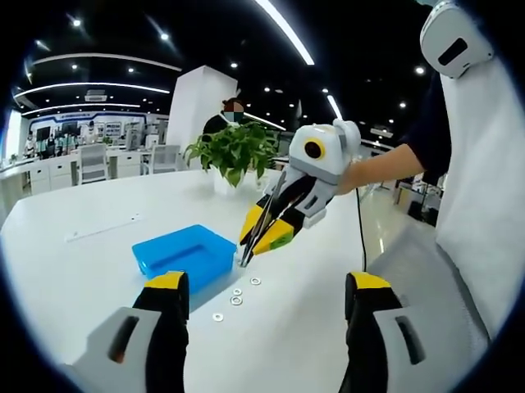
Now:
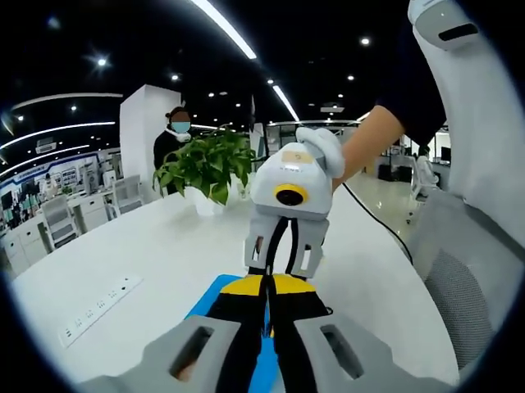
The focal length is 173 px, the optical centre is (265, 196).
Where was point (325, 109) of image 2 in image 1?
[375, 131]
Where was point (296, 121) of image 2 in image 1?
hidden
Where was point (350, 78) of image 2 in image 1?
[402, 105]
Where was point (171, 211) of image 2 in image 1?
[193, 182]
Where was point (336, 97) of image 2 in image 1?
[387, 121]
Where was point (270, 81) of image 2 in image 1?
[325, 90]
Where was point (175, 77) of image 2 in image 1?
[234, 65]
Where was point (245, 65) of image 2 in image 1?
[302, 69]
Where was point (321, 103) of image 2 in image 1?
[372, 124]
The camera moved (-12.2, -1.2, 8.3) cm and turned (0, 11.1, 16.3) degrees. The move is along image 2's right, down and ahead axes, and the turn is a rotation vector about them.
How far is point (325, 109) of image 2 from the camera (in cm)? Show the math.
Match in image 1: (375, 131)
Lens distortion: too large to triangulate
Estimated depth ≈ 505.1 cm
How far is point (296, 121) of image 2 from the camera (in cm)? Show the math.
Match in image 1: hidden, so can't triangulate
Estimated depth ≈ 542.5 cm
